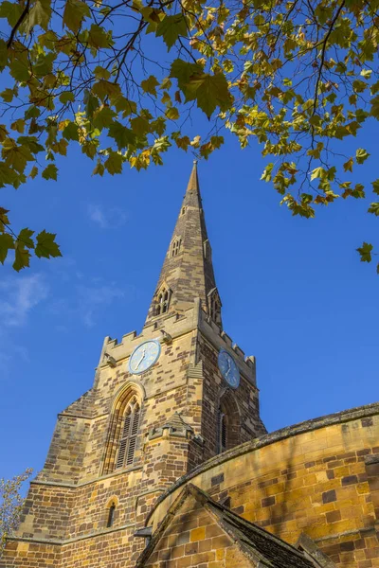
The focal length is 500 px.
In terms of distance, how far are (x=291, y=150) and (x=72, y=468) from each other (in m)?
17.0

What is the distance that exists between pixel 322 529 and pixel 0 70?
7.43 meters

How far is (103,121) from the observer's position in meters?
4.70

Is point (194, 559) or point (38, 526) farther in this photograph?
point (38, 526)

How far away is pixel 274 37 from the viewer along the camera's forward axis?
21.3 ft

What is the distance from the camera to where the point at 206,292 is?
27.2 meters

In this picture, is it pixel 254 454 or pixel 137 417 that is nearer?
pixel 254 454

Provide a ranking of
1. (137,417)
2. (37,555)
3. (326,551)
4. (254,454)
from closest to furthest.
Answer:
(326,551) → (254,454) → (37,555) → (137,417)

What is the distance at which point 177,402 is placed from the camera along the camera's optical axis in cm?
1881

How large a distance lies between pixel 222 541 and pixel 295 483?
3745mm

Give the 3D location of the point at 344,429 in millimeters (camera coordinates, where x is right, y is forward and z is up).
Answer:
(2553, 8320, -2397)

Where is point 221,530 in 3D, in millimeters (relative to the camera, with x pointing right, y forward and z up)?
(319, 5082, -2484)

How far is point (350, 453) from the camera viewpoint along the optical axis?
8.02 meters

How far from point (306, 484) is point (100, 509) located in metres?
12.1

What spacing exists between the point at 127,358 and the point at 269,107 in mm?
17648

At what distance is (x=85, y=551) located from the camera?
17125 mm

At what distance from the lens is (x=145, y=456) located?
51.9 feet

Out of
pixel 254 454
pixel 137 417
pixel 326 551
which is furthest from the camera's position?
pixel 137 417

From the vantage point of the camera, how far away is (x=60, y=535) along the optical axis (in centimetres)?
1825

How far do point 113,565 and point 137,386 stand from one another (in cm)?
710

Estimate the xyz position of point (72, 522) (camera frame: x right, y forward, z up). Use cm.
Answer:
(-432, 1862, -879)

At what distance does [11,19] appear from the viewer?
4.12 m

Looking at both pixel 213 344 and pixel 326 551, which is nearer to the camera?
pixel 326 551
